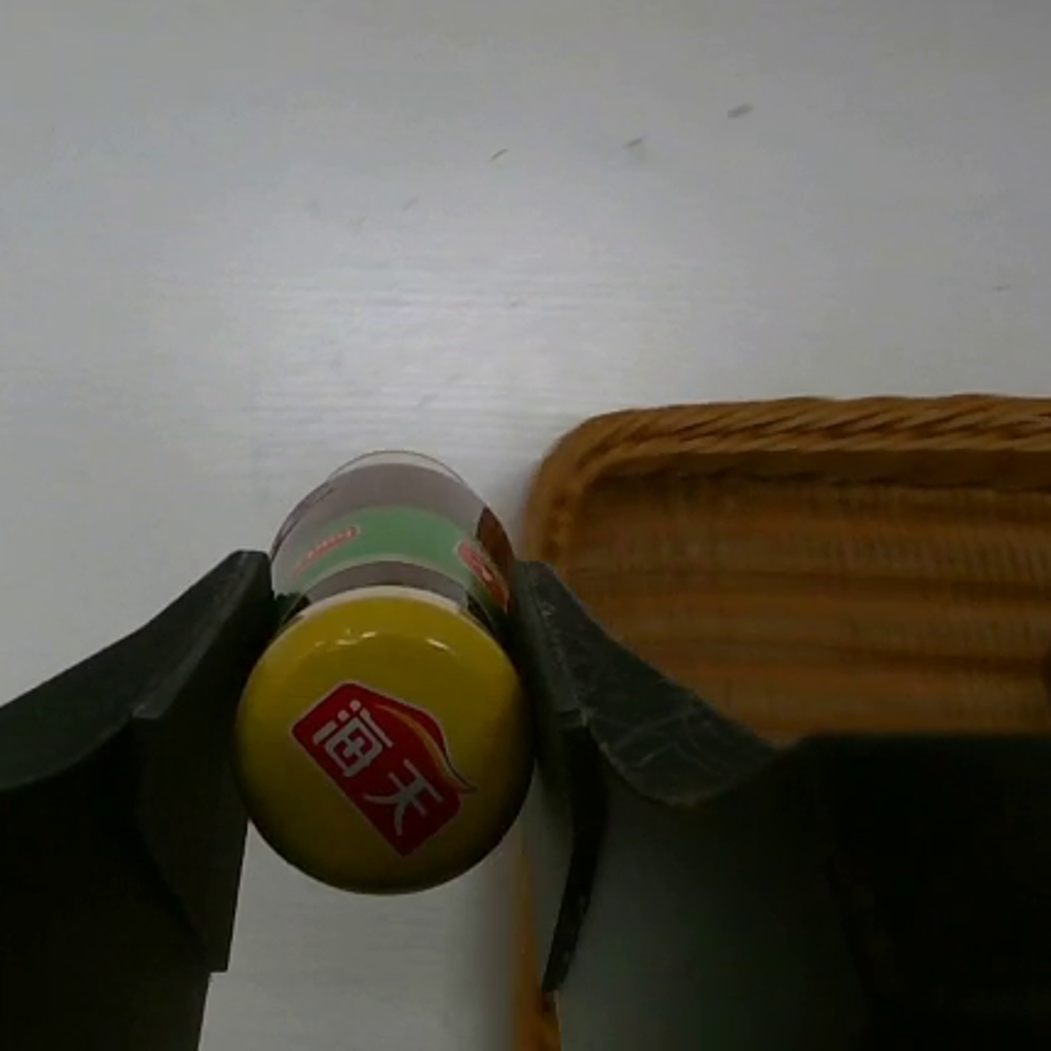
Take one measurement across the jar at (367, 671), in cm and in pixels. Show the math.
Physical size: about 2.8 cm
Endpoints: (253, 671), (513, 671)
Size in the image = 513 - 253 = 260 px
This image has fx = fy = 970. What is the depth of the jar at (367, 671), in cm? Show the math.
Distance = focal length * physical size / size in the image = 970 * 2.8 / 260 = 10.4 cm
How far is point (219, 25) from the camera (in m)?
0.366
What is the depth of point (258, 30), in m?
0.366
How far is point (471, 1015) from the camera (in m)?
0.343
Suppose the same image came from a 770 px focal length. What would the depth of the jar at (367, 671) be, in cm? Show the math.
Distance = focal length * physical size / size in the image = 770 * 2.8 / 260 = 8.3 cm
